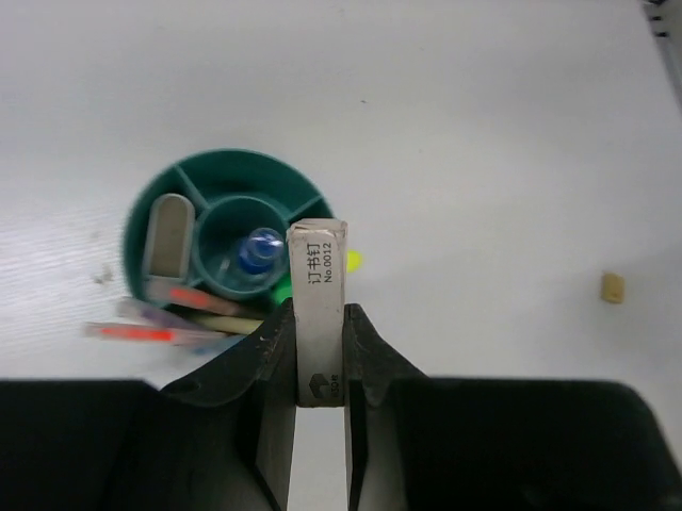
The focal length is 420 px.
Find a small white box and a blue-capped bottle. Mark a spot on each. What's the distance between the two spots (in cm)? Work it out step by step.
Small white box: pixel (318, 266), depth ≈ 11.7 cm
Blue-capped bottle: pixel (256, 252), depth ≈ 22.5 cm
Difference in the image plane ≈ 3.9 cm
Depth difference = 22.5 - 11.7 = 10.8 cm
Total distance = √(difference in the image plane² + depth difference²) = √(3.9² + 10.8²) = 11.5 cm
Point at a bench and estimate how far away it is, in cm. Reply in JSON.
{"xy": [480, 106], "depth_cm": 50.0}
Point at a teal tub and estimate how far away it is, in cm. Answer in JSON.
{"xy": [212, 165], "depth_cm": 30.0}
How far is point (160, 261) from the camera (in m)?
0.291
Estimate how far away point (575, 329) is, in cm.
48.6
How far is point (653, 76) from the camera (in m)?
0.623
